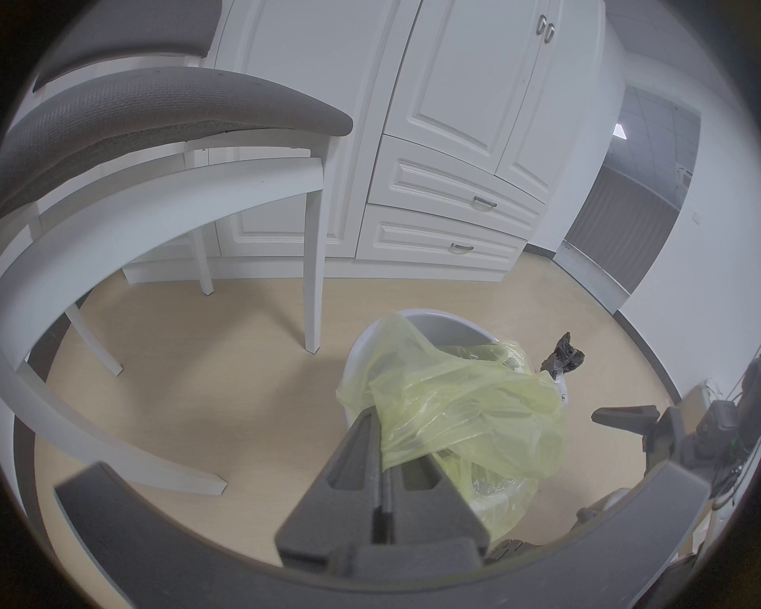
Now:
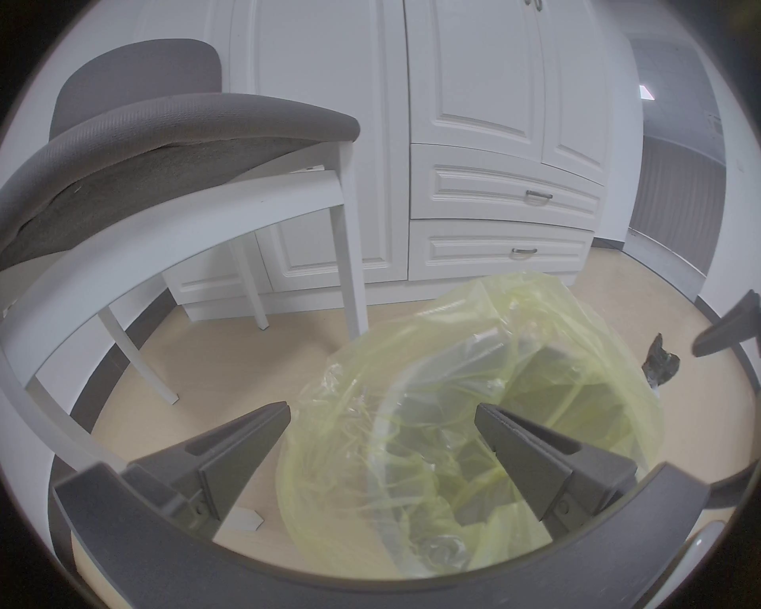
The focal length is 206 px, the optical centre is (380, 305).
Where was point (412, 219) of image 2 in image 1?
[368, 203]
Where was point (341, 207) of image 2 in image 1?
[319, 192]
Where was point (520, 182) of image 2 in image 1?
[471, 188]
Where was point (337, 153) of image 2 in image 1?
[326, 144]
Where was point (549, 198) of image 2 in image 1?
[494, 206]
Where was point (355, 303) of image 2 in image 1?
[315, 277]
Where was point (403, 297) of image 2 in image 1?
[348, 273]
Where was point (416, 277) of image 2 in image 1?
[362, 256]
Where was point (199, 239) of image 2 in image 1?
[210, 212]
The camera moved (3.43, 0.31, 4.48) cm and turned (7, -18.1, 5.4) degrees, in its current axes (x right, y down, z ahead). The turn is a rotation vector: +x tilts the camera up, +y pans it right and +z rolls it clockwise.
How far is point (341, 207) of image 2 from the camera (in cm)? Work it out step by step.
In image 1: (319, 192)
Lens distortion: too large to triangulate
Estimated depth ≈ 21.5 cm
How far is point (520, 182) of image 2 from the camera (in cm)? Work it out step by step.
In image 1: (471, 188)
Lens distortion: too large to triangulate
Estimated depth ≈ 44.9 cm
